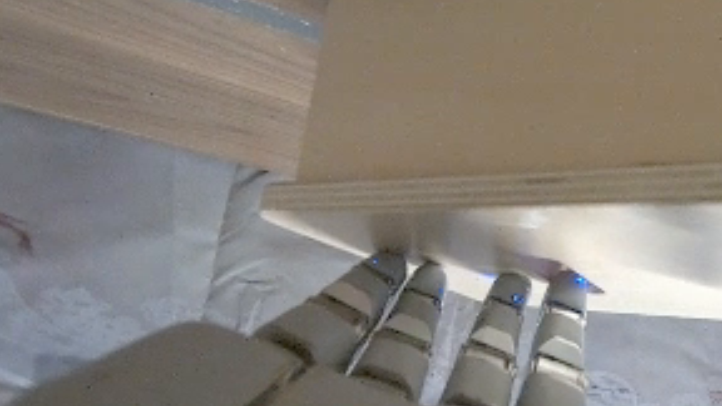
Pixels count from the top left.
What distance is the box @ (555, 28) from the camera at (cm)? About 11.4 centimetres.
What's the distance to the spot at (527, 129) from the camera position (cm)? About 11.1 centimetres.
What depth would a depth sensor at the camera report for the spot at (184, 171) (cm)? About 48.5 centimetres.
